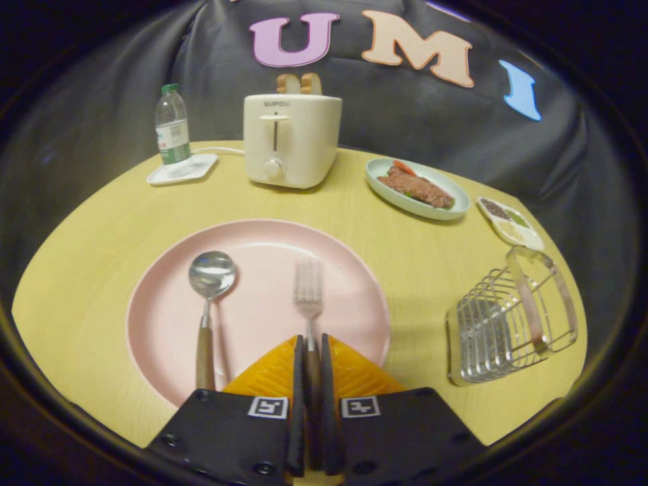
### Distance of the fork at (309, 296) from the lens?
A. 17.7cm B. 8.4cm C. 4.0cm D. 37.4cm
A. 17.7cm

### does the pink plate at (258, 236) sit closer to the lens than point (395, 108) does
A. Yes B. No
A. Yes

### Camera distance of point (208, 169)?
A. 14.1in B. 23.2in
A. 14.1in

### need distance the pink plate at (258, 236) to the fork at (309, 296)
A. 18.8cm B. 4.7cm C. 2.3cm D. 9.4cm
D. 9.4cm

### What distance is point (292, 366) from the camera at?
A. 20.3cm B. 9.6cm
B. 9.6cm

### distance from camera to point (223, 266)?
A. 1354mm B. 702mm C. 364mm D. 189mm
D. 189mm

